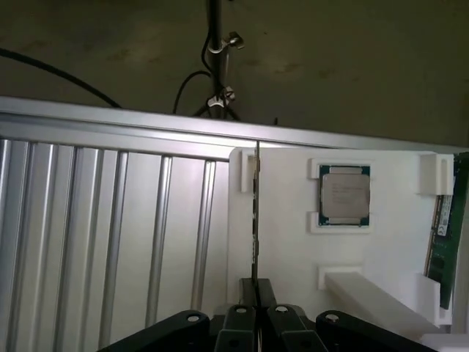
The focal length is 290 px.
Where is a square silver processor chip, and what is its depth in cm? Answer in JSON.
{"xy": [344, 185], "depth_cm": 24.4}
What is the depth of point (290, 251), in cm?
25.5
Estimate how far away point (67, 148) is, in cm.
25.5
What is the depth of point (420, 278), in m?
0.257
